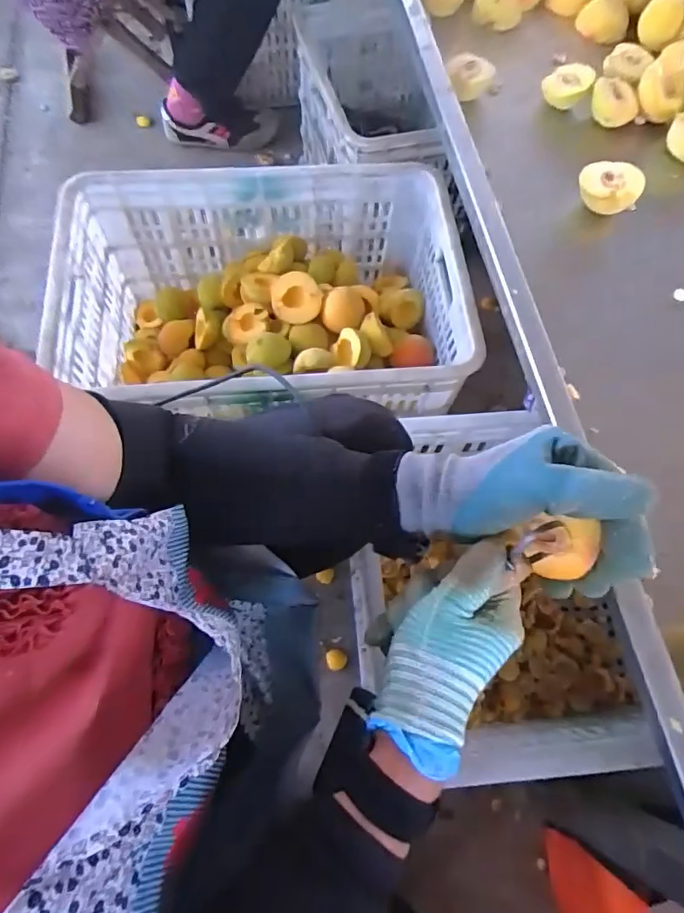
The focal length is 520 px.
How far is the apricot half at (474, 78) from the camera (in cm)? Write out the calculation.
Edge pixels: (447, 72), (496, 72)
Actual size: about 5.7 cm
Apparent size = 496 - 447 = 49 px
Distance from the camera = focal length * actual size / apparent size = 520 * 5.7 / 49 = 60.5 cm
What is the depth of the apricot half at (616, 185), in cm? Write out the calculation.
Edge pixels: (578, 186), (645, 186)
Actual size: about 6.9 cm
Apparent size = 645 - 578 = 67 px
Distance from the camera = focal length * actual size / apparent size = 520 * 6.9 / 67 = 53.6 cm
